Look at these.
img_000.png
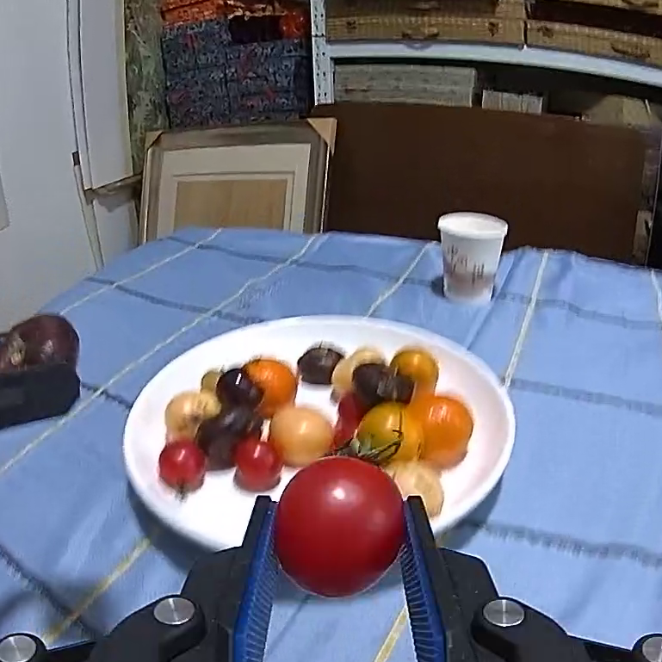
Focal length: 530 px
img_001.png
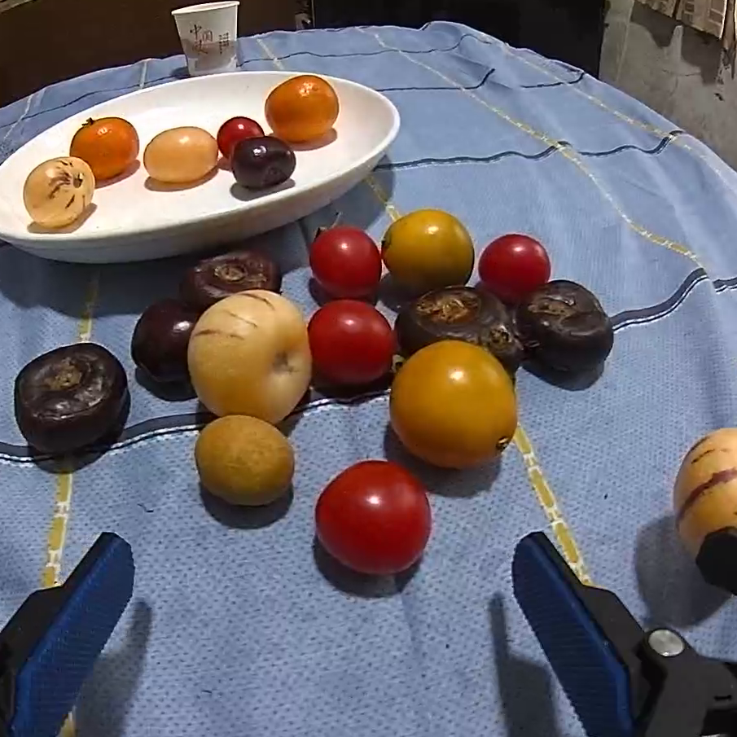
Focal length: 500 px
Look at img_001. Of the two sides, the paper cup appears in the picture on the left.
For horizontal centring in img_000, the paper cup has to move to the left.
